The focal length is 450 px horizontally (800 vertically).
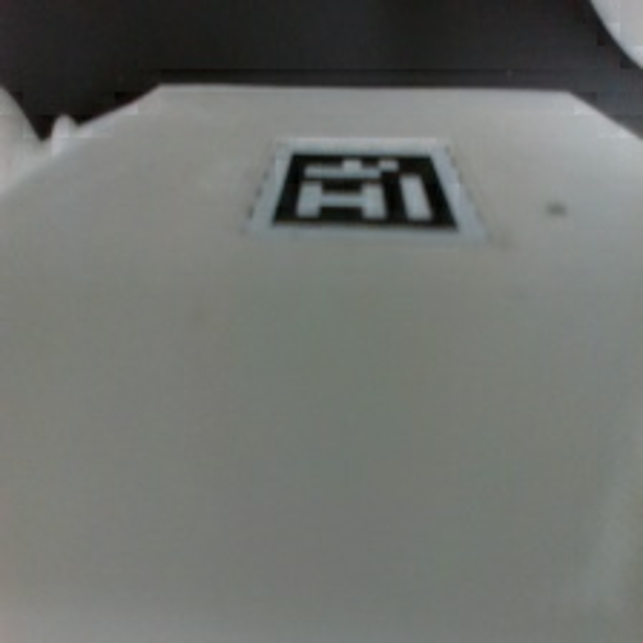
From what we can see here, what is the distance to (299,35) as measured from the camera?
12.9cm

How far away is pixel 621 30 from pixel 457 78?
43 mm

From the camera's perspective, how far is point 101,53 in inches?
5.15

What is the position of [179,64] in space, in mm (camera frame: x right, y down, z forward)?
(-42, -41, 130)

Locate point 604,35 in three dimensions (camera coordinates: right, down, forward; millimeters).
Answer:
(77, -44, 125)

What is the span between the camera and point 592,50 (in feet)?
0.415

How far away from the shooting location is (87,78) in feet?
0.432

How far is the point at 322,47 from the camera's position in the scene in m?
0.129

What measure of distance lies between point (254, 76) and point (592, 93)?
0.096m

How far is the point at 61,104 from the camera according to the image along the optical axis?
133mm

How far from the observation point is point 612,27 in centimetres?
12.3

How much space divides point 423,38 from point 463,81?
0.013 meters

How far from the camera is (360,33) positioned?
5.04 inches

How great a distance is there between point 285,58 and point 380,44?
2.7 cm

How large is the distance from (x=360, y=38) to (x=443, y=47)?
0.023m

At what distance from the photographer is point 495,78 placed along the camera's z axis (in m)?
0.128

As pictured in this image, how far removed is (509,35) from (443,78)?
1.9cm

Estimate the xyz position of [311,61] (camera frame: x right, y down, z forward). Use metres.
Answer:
(-0.004, -0.041, 0.129)
